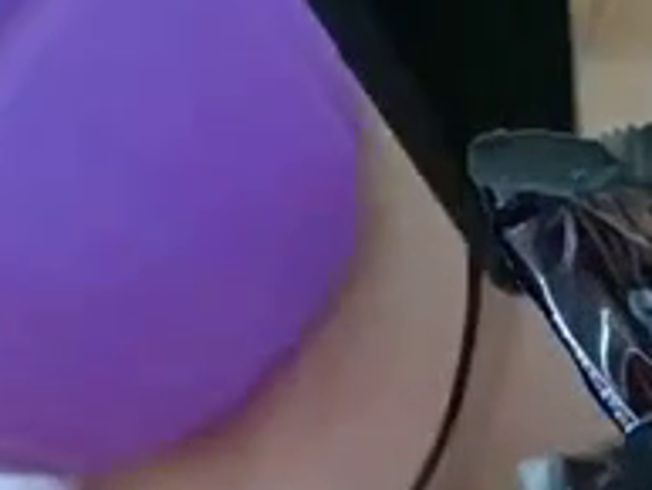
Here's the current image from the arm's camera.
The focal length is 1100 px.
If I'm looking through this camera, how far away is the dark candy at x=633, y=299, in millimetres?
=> approx. 109 millimetres
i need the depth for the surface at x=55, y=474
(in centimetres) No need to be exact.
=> approx. 29 centimetres
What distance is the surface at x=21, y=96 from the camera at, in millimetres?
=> approx. 191 millimetres
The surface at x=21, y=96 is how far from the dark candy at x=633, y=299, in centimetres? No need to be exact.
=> approx. 12 centimetres
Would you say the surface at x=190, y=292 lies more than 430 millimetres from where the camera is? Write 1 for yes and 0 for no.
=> 0
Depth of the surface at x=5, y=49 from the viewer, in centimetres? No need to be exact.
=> approx. 19 centimetres
